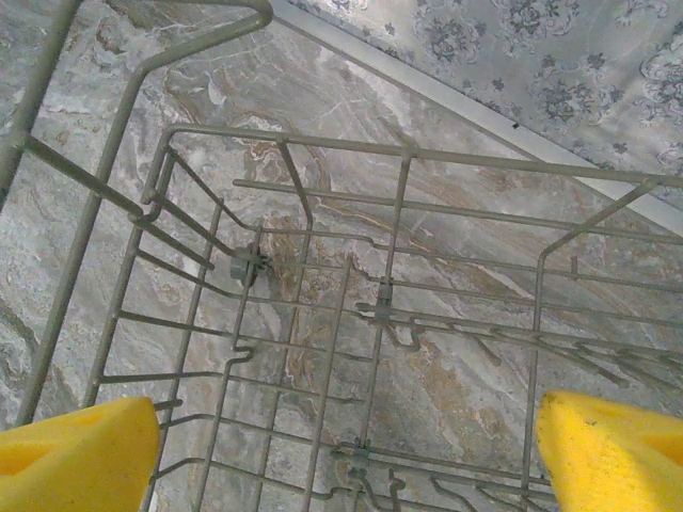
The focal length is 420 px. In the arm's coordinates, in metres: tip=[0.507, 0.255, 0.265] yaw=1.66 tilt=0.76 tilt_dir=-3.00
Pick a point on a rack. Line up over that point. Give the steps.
Rack: at (321, 321)
Going straight down, the gripper lands at: (362, 398)
Gap right in the image ≈ -0.032 m
Gap up in the image ≈ 0.060 m
Image right, in the arm's axes = (cos(yaw), sin(yaw)) = (cos(1.66), sin(1.66)) = (-0.089, 0.996)
Image up, in the arm's axes = (-sin(yaw), cos(yaw)) = (-0.996, -0.089)
Move = gap right × image right + gap up × image up = -0.032 × (-0.089, 0.996) + 0.060 × (-0.996, -0.089) = (-0.057, -0.037) m
New position = tip + move = (0.507, 0.255) + (-0.057, -0.037) = (0.450, 0.218) m
Distance to move = √((-0.057)² + (-0.037)²) = 0.068 m
Already lined up (within 0.02 m)? 0.068 ≥ 0.02, so no
